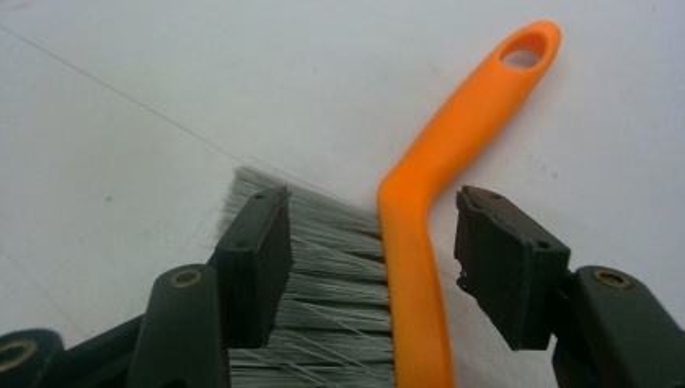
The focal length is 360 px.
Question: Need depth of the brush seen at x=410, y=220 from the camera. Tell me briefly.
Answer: Depth: 0.113 m.

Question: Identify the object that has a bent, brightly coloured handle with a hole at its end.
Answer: It is a brush with an orange handle and grey bristles.

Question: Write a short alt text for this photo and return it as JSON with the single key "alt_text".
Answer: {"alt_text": "An orange-handled brush with grey bristles lying on a white surface between two dark gripper fingers."}

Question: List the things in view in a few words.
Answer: brush, gripper fingers, white surface

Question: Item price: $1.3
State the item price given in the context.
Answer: $1.3

